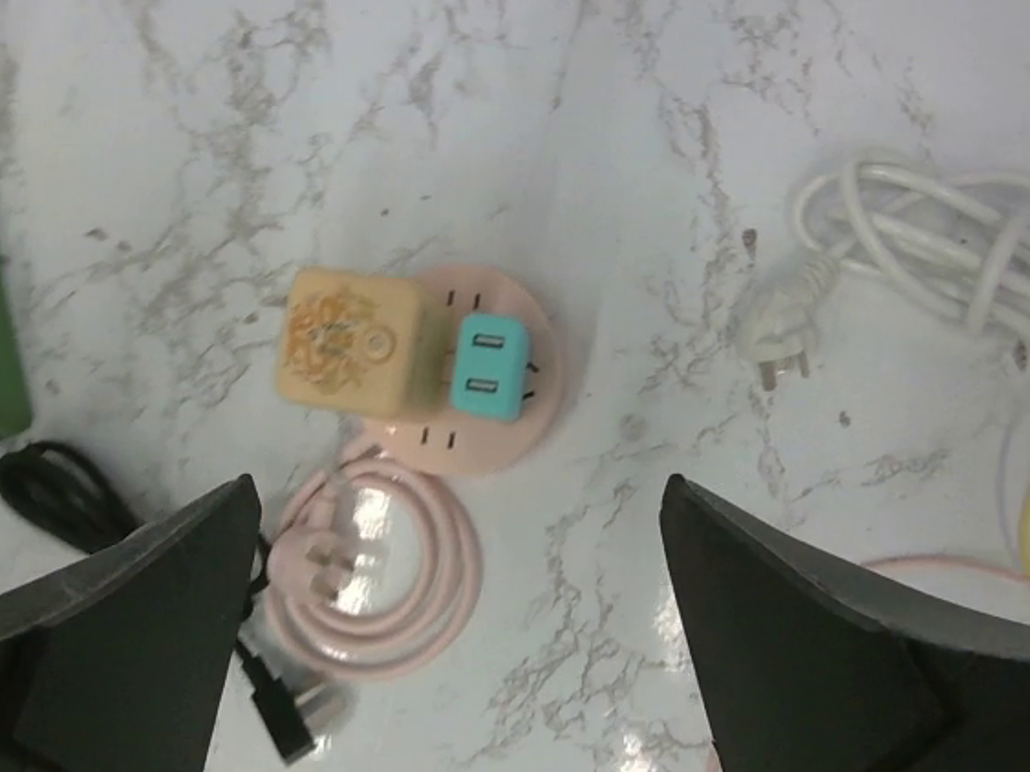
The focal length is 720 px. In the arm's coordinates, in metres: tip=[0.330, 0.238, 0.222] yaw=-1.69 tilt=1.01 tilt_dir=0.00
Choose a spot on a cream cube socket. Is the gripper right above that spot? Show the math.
Cream cube socket: pixel (366, 339)
Spot straight below the gripper: (542, 492)
Error right in the image ≈ -0.060 m
Error up in the image ≈ 0.060 m
Image right, in the arm's axes = (cos(yaw), sin(yaw)) = (cos(-1.69), sin(-1.69)) = (-0.119, -0.993)
Image up, in the arm's axes = (-sin(yaw), cos(yaw)) = (0.993, -0.119)
Move = error right * image right + error up * image up = -0.060 * (-0.119, -0.993) + 0.060 * (0.993, -0.119) = (0.067, 0.052) m
Goal = tip + move = (0.330, 0.238) + (0.067, 0.052) = (0.397, 0.290) m
Distance to move = sqrt(0.067^2 + 0.052^2) = 0.085 m
Lined up (within 0.02 m)? 0.085 >= 0.02, so no
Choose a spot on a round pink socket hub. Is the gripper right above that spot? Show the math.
Round pink socket hub: pixel (463, 445)
Spot straight below the gripper: (542, 492)
Error right in the image ≈ -0.034 m
Error up in the image ≈ 0.023 m
Image right, in the arm's axes = (cos(yaw), sin(yaw)) = (cos(-1.69), sin(-1.69)) = (-0.119, -0.993)
Image up, in the arm's axes = (-sin(yaw), cos(yaw)) = (0.993, -0.119)
Move = error right * image right + error up * image up = -0.034 * (-0.119, -0.993) + 0.023 * (0.993, -0.119) = (0.027, 0.031) m
Goal = tip + move = (0.330, 0.238) + (0.027, 0.031) = (0.357, 0.269) m
Distance to move = sqrt(0.027^2 + 0.031^2) = 0.041 m
Lined up (within 0.02 m)? 0.041 >= 0.02, so no
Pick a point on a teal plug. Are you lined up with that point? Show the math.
Teal plug: pixel (493, 353)
Spot straight below the gripper: (542, 492)
Error right in the image ≈ -0.012 m
Error up in the image ≈ 0.056 m
Image right, in the arm's axes = (cos(yaw), sin(yaw)) = (cos(-1.69), sin(-1.69)) = (-0.119, -0.993)
Image up, in the arm's axes = (-sin(yaw), cos(yaw)) = (0.993, -0.119)
Move = error right * image right + error up * image up = -0.012 * (-0.119, -0.993) + 0.056 * (0.993, -0.119) = (0.057, 0.005) m
Goal = tip + move = (0.330, 0.238) + (0.057, 0.005) = (0.387, 0.243) m
Distance to move = sqrt(0.057^2 + 0.005^2) = 0.057 m
Lined up (within 0.02 m)? 0.057 >= 0.02, so no
